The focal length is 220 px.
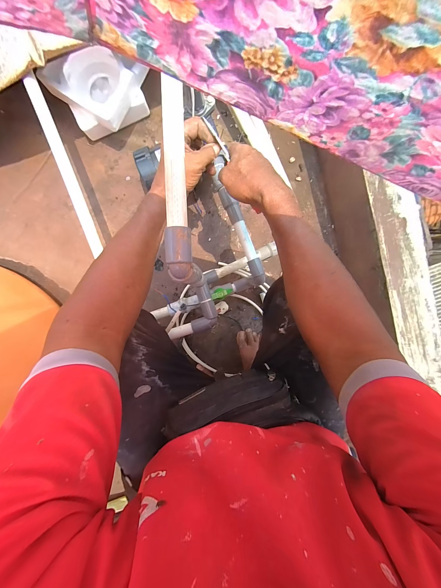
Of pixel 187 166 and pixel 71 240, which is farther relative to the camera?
pixel 71 240

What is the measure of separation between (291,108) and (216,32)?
6.1 centimetres

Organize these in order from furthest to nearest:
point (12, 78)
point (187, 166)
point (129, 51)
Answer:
point (12, 78)
point (187, 166)
point (129, 51)

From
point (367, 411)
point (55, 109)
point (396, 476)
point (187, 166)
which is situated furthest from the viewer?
point (55, 109)

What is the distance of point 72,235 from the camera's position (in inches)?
28.32

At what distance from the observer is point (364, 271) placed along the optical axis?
1.955 feet

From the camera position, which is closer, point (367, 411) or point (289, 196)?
point (367, 411)

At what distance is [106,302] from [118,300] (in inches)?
0.60

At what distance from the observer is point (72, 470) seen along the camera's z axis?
0.564 ft

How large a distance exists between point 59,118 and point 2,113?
0.487 ft

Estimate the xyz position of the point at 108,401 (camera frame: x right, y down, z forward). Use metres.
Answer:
(-0.114, 0.110, 0.225)

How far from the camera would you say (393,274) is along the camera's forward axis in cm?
52.3

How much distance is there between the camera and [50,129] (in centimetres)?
49.5

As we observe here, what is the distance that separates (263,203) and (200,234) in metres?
0.41

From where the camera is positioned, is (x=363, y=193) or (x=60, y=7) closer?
(x=60, y=7)

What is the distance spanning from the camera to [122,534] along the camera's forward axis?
15.2cm

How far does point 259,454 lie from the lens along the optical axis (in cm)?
21.4

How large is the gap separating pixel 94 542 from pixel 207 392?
219 millimetres

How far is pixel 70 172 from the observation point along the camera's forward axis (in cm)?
50.4

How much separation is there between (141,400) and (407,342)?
623 mm

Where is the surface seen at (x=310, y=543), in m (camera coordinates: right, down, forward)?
(0.059, 0.163, 0.144)

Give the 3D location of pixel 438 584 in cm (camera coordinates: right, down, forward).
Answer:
(11.5, 15.2, 11.6)

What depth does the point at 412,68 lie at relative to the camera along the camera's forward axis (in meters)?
0.09
